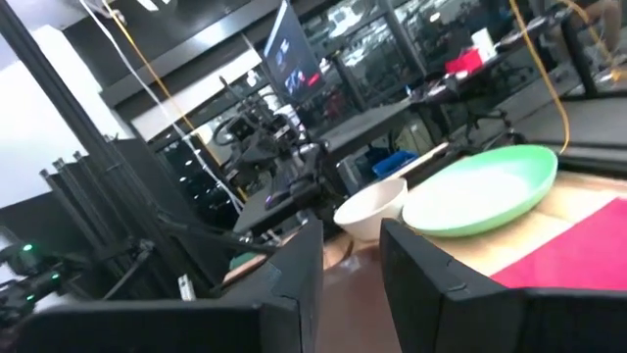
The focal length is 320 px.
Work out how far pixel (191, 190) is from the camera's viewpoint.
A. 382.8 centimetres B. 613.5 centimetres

A

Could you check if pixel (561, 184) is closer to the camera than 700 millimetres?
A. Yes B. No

A

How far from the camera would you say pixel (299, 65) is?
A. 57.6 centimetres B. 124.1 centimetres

B

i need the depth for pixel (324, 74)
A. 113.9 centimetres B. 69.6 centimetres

A

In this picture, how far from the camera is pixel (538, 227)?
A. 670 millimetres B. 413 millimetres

B

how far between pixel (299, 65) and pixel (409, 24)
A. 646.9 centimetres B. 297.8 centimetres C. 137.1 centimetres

B

